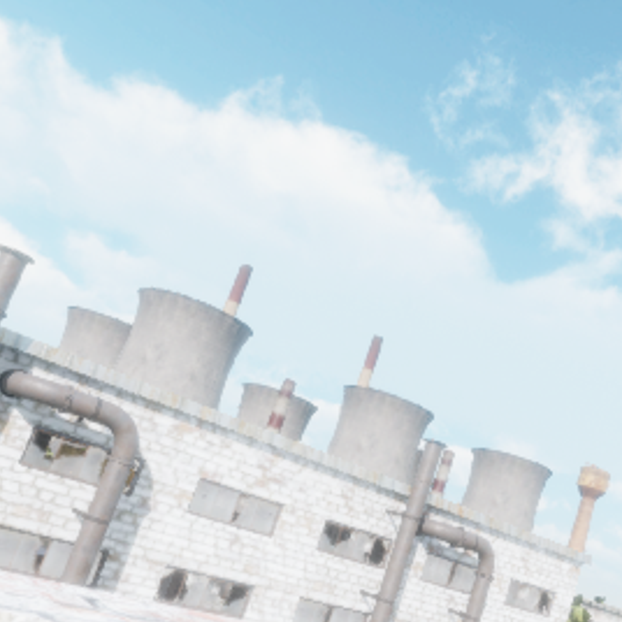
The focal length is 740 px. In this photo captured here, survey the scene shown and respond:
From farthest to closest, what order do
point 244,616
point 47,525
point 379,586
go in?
point 379,586 > point 244,616 > point 47,525

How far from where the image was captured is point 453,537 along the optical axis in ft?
79.9

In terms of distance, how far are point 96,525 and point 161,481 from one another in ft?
8.18

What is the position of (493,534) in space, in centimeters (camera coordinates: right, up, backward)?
(700, -868, -2686)

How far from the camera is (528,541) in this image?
2763cm

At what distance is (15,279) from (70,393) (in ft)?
9.37

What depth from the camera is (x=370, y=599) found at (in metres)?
24.0

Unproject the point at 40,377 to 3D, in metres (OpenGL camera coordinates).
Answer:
(-6.52, -1.85, -19.81)

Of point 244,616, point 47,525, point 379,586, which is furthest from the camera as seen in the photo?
point 379,586

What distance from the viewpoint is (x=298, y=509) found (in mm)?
22954

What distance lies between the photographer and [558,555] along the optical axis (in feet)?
93.7

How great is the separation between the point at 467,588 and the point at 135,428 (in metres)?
21.1

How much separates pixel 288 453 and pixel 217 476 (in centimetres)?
237

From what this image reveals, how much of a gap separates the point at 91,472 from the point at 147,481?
1146cm

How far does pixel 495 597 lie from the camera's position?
26.7 meters

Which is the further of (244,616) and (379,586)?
(379,586)

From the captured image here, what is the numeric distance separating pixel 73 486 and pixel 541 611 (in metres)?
20.4

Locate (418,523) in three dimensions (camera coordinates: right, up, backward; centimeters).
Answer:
(363, -715, -2371)

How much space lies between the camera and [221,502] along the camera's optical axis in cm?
6513

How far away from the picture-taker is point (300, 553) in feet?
75.0

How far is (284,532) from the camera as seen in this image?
22.7 m
